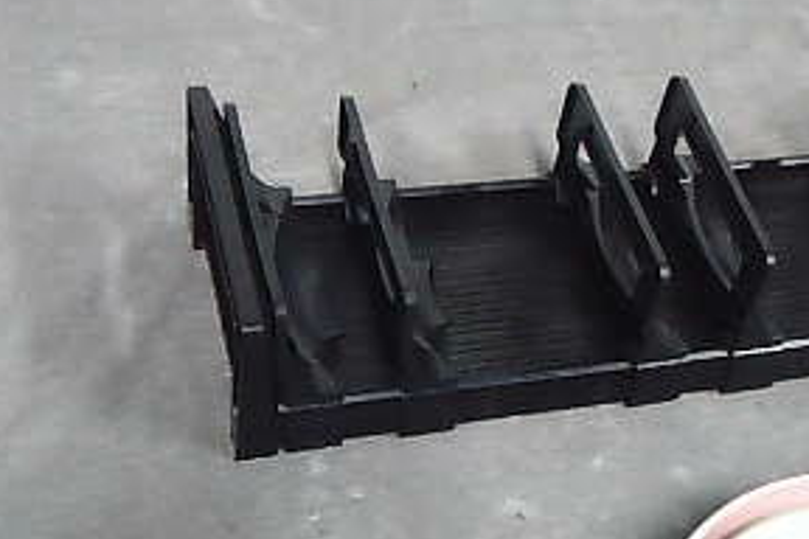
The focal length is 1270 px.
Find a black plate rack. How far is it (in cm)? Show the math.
Location: (563, 293)
Edges: (679, 77), (721, 389)
Apparent span = √((721 - 679)² + (389 - 77)²) = 315 px
Real span ≈ 13.4 cm
Distance = focal length · real span / apparent span = 1270 · 13.4 / 315 = 54.0 cm
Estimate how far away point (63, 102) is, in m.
0.571
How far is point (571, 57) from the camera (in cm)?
64.5
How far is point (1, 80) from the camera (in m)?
0.572
